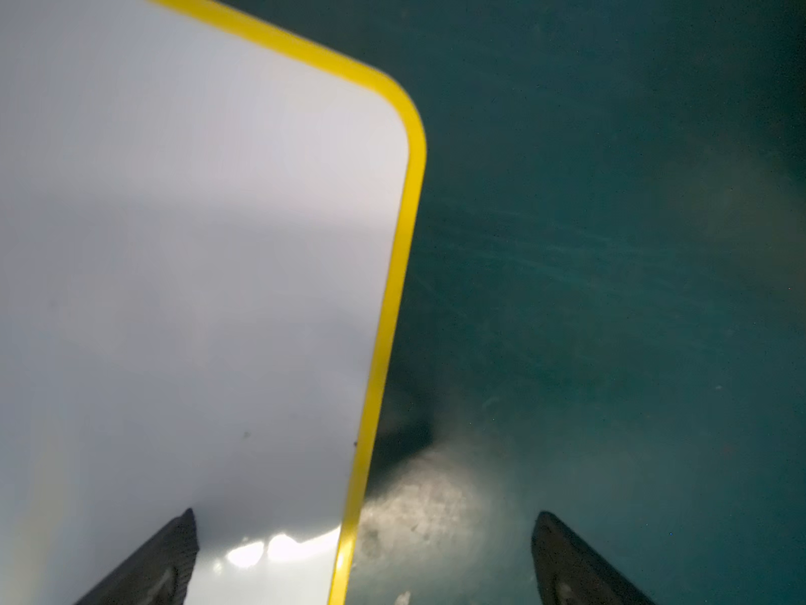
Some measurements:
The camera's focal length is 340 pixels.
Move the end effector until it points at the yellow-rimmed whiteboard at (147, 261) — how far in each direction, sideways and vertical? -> 5.9 cm left and 6.0 cm up, then it's aligned.
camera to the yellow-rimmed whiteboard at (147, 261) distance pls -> That's 9.1 cm.
